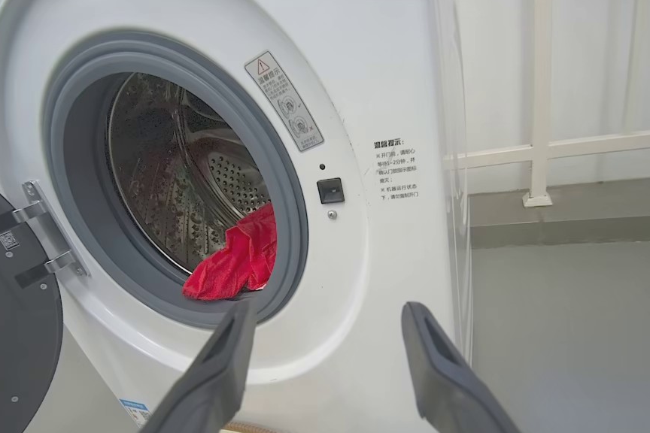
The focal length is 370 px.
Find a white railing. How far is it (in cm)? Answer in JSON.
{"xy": [536, 156], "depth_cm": 89.2}
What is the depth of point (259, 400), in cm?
47.5
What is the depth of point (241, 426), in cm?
50.3
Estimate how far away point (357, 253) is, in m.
0.329
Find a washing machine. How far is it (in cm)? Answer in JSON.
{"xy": [152, 107], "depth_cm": 57.1}
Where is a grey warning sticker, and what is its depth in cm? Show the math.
Position in the image: (265, 71)
Opposite edges: (256, 57), (315, 146)
Size in pixels = sqrt((315 - 256)^2 + (146 - 57)^2) = 107 px
Real size: about 8.0 cm
Depth = focal length * real size / size in pixels = 370 * 8.0 / 107 = 27.7 cm
